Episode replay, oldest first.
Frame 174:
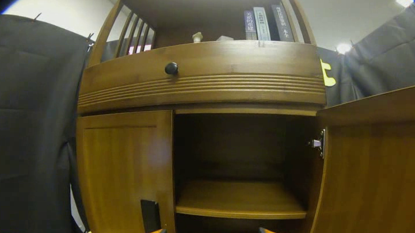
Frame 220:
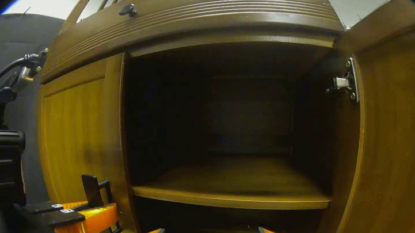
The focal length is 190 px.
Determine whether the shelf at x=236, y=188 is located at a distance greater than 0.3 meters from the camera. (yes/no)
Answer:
No.
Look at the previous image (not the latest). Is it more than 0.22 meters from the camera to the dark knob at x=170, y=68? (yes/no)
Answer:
Yes.
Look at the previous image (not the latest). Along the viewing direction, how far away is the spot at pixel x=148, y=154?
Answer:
0.339 meters.
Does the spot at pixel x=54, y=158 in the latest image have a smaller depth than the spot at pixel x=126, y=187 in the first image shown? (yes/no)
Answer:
Yes.
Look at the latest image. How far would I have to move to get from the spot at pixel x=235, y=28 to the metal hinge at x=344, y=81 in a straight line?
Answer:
0.139 meters.
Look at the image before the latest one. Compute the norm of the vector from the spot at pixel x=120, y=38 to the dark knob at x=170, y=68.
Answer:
0.435 meters.
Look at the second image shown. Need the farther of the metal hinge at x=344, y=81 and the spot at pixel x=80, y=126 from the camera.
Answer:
The spot at pixel x=80, y=126.
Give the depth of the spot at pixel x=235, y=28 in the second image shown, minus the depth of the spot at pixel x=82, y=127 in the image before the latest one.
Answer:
-0.177 meters.
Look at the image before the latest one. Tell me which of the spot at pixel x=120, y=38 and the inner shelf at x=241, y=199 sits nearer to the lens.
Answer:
The inner shelf at x=241, y=199.
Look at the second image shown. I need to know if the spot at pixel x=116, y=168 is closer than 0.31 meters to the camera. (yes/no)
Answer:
Yes.
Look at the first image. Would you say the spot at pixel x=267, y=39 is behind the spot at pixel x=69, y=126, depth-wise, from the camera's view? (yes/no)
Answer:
No.
